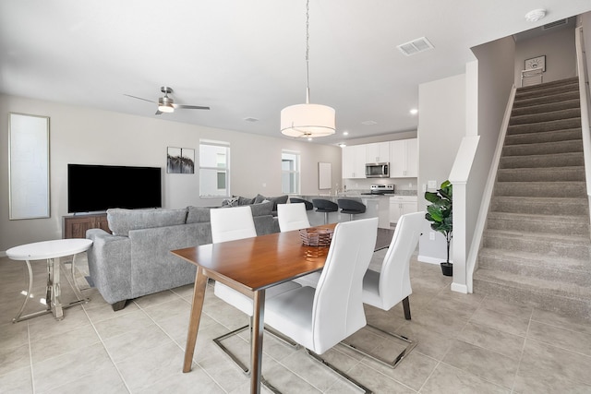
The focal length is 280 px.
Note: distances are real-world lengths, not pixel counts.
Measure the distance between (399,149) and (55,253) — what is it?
23.9ft

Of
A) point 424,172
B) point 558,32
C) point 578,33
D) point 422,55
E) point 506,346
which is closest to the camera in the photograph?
point 506,346

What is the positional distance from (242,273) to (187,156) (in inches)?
229

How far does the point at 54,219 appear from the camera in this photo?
4863 millimetres

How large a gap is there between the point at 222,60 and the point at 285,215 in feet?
6.51

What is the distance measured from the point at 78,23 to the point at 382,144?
6875 mm

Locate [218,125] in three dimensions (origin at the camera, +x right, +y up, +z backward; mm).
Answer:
(-1874, 1728, -6770)

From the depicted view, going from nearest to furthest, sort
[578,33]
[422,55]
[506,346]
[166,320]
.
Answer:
[506,346] < [166,320] < [422,55] < [578,33]

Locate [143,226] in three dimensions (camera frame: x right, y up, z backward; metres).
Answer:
(-1.49, -0.29, -2.72)

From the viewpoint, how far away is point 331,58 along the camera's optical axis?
3.21m

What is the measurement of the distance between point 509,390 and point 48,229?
21.0 ft

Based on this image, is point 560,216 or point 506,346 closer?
point 506,346

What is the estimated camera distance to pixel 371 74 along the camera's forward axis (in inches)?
145

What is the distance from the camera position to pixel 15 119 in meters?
4.51

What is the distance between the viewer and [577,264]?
8.74ft

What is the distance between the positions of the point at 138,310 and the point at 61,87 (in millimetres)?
3687

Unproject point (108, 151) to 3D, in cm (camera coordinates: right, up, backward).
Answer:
(-363, 88, -541)

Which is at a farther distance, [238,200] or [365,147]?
[365,147]

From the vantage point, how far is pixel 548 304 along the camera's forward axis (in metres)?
2.52

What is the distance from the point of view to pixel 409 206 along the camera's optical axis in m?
7.30

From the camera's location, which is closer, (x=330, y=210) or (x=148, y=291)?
(x=148, y=291)

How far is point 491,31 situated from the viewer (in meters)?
2.67

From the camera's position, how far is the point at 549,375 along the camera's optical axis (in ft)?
5.47
